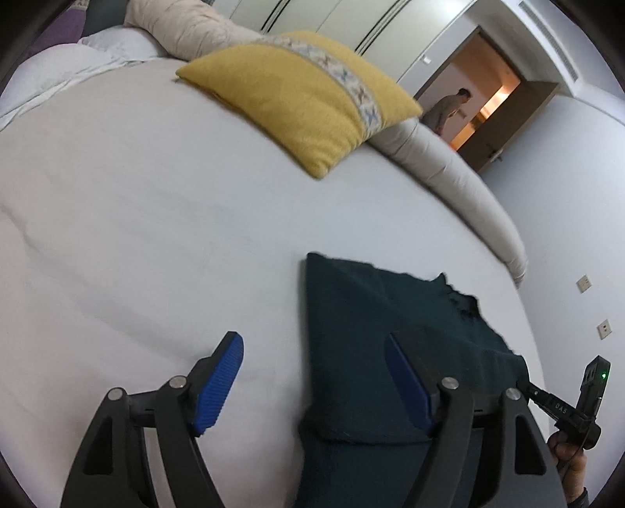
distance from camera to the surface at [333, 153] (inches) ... 13.1
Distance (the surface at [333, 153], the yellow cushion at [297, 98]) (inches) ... 4.5
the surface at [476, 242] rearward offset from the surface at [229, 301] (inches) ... 18.0
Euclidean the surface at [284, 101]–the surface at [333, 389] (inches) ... 15.2
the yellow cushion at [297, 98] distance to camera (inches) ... 12.2
